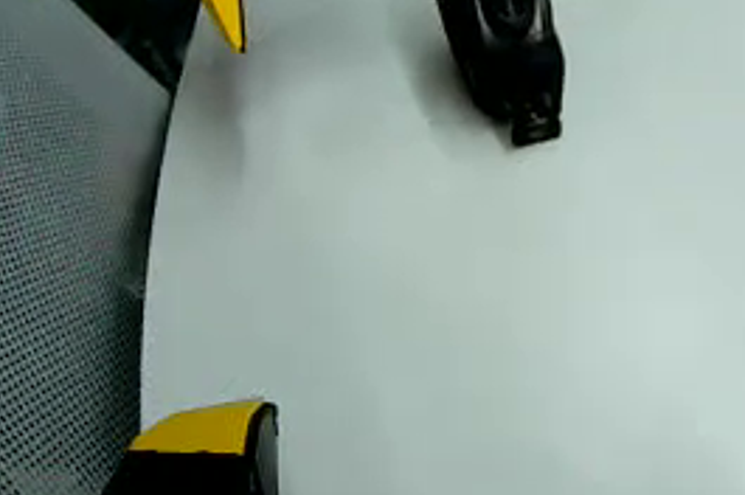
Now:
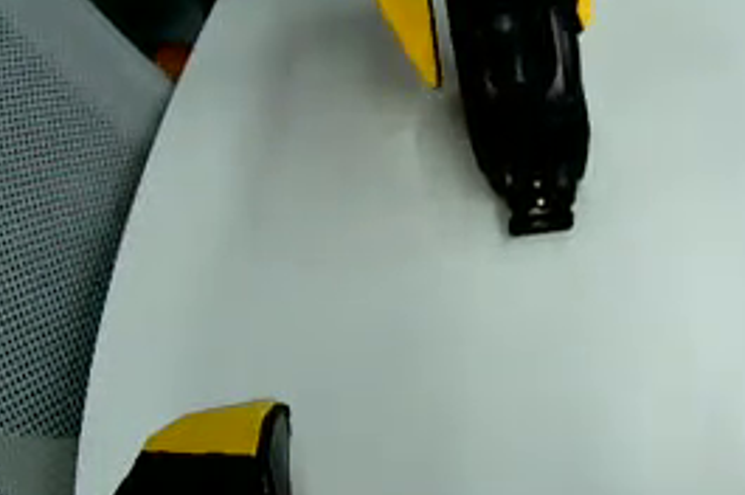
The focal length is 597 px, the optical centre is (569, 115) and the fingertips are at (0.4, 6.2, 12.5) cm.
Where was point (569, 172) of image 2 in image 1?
[552, 97]
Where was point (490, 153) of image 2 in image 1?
[486, 91]
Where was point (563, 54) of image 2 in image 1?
[541, 2]
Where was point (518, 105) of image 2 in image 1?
[505, 47]
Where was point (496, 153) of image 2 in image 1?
[491, 89]
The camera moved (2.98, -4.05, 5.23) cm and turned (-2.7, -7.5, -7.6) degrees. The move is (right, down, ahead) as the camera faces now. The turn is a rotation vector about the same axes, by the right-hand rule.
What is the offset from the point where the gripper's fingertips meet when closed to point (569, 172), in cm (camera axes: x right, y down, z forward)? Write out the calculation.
In image 1: (552, 97)
Lens distortion: small
Without the rotation = (552, 97) rotated by (2.7, 7.5, 7.6) degrees = (635, 72)
Shift in y = 72 - 172 = -100 px
Pixels from centre = 72 - 115 = -43 px
Depth = (focal length · move down - pixels from centre · move ahead) / shift = (597 · (-4.05) - (-43) · 5.23) / (-100) = (-2417.85 - (-224.89)) / (-100) = -2192.96 / (-100) = 21.9 cm
Right of the camera = (x - centre x) · depth / focal length = (569 - 569) · 21.9 / 597 = 0.0 cm
Down from the camera = (y - centre y) · depth / focal length = (172 - 115) · 21.9 / 597 = 2.1 cm
From the fingertips = (right, down, depth) - fingertips = (0.0, 2.1, 21.9) - (0.4, 6.2, 12.5) = (-0.4, -4.1, 9.4) cm
Would the fingertips close on that exact spot? no
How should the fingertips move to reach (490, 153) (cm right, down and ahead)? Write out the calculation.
In image 1: (486, 91)
Lens distortion: small
Without the rotation = (486, 91) rotated by (2.7, 7.5, 7.6) degrees = (570, 58)
Shift in y = 58 - 153 = -95 px
Pixels from centre = 58 - 115 = -57 px
Depth = (focal length · move down - pixels from centre · move ahead) / shift = (597 · (-4.05) - (-57) · 5.23) / (-95) = (-2417.85 - (-298.11)) / (-95) = -2119.74 / (-95) = 22.3 cm
Right of the camera = (x - centre x) · depth / focal length = (490 - 569) · 22.3 / 597 = -3.0 cm
Down from the camera = (y - centre y) · depth / focal length = (153 - 115) · 22.3 / 597 = 1.4 cm
From the fingertips = (right, down, depth) - fingertips = (-3.0, 1.4, 22.3) - (0.4, 6.2, 12.5) = (-3.4, -4.8, 9.8) cm
Would the fingertips close on that exact spot? no
